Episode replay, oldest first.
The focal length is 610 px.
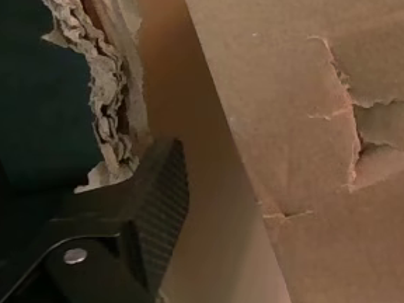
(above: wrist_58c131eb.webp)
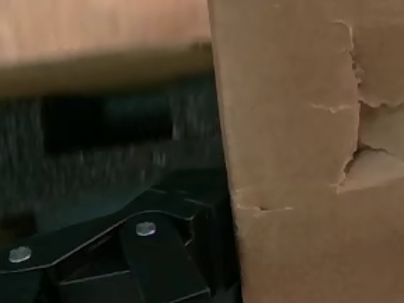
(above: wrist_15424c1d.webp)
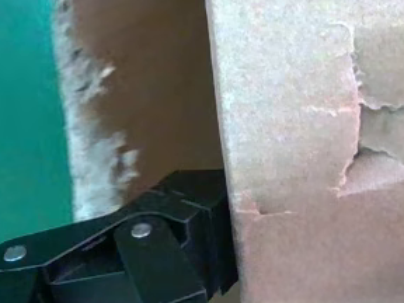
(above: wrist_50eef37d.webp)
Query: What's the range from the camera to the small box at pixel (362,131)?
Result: Approximately 12 cm.
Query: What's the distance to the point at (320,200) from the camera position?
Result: The depth is 13 cm.
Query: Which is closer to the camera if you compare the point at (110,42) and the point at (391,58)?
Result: Looks like the point at (391,58).
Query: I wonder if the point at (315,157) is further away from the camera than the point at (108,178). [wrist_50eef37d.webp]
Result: No.
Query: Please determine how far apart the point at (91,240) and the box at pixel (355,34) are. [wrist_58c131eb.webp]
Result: I get 6 cm.
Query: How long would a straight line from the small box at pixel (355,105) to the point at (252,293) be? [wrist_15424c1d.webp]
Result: That's roughly 5 cm.
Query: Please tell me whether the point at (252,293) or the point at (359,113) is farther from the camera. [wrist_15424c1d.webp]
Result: I'd go with the point at (252,293).
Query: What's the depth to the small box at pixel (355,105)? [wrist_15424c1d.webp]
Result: 12 cm or so.
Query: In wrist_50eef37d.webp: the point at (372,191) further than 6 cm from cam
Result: Yes.
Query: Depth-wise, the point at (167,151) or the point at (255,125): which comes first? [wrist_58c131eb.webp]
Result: The closer one is the point at (255,125).
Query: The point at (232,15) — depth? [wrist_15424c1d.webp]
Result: 12 cm or so.
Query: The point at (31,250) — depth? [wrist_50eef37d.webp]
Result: Maybe 13 cm.
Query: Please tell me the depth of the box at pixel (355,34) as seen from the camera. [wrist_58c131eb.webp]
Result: 11 cm or so.
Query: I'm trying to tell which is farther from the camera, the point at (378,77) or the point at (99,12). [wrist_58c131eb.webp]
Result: The more distant is the point at (99,12).
